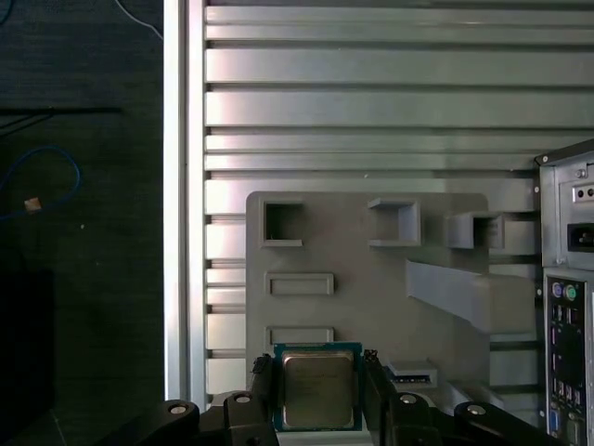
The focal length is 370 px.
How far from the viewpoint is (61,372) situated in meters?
1.143

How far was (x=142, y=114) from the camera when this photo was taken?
1.186 meters

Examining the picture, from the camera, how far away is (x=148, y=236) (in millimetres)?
1173

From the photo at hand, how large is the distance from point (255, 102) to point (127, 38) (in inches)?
44.38

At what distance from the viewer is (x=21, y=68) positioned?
46.48 inches

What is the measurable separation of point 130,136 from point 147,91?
0.156 m

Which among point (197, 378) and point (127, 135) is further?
point (127, 135)

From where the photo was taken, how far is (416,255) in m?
0.326

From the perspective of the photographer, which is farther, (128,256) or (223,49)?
(128,256)

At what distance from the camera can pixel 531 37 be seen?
342 millimetres

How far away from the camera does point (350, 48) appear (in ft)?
1.104

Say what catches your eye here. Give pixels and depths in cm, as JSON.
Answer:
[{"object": "cpu", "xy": [317, 391], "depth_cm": 14.8}, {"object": "lilac-grey holder plate", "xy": [371, 308], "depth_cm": 32.3}]

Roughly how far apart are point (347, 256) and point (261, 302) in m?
0.085

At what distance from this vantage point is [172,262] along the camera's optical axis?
32.4 cm

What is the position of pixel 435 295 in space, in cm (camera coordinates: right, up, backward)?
(10.1, -4.9, -26.7)

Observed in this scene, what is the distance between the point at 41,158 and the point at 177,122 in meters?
1.119

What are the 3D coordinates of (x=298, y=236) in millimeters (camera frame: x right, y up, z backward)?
(1, -8, -322)

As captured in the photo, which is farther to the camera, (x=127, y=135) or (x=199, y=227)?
(x=127, y=135)
